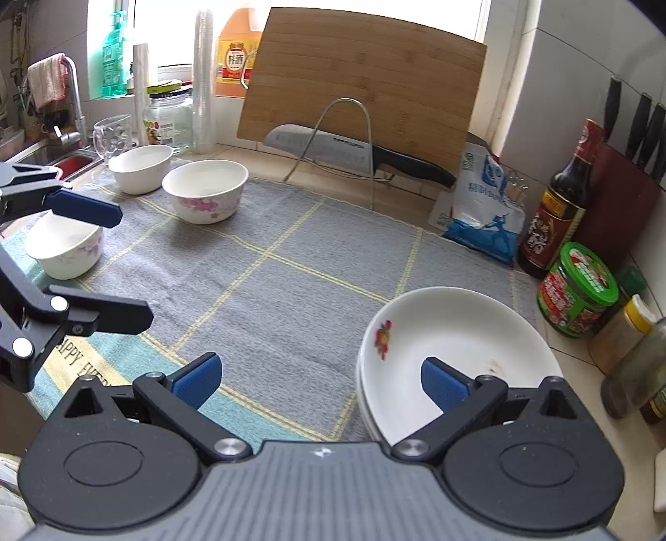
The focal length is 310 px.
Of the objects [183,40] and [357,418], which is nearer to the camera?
[357,418]

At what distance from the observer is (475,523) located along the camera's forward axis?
0.098 feet

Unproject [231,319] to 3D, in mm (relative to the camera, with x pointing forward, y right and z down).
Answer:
(263, -79, 30)

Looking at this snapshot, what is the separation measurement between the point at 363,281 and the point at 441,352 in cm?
11.3

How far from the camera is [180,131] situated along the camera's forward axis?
0.50 m

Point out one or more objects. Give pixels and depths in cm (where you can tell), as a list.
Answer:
- sink (54, 160)
- plain bowl (142, 169)
- pink-flowered bowl (204, 192)
- grey checked mat (291, 291): 29.7 cm
- faintly flowered bowl (65, 246)

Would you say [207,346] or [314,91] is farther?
[314,91]

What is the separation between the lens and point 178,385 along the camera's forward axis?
91 mm

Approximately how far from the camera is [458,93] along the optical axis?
0.34m

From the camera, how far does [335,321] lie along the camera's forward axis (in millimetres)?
276

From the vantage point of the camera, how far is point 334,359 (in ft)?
0.81

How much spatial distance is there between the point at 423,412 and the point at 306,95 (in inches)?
17.31

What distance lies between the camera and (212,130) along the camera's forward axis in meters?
0.52

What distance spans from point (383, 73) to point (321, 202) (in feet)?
0.71

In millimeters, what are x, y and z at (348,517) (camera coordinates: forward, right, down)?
(34, 4, 32)

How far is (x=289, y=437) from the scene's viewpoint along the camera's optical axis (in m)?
0.20

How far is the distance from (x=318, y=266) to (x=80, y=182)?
501 millimetres

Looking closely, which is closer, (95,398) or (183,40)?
(95,398)
